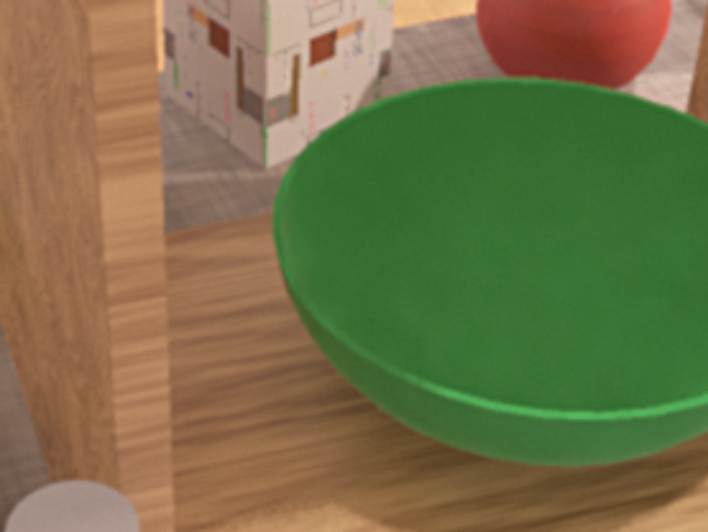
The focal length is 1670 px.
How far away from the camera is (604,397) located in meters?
0.562

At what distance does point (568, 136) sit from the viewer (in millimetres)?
616

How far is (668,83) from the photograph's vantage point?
0.748m

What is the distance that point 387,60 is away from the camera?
0.699 meters

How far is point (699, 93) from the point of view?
674 millimetres

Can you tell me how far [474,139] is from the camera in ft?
2.019

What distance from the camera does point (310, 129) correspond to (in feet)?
2.261

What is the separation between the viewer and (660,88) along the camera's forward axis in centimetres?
74.4

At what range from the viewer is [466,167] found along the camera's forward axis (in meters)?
0.616
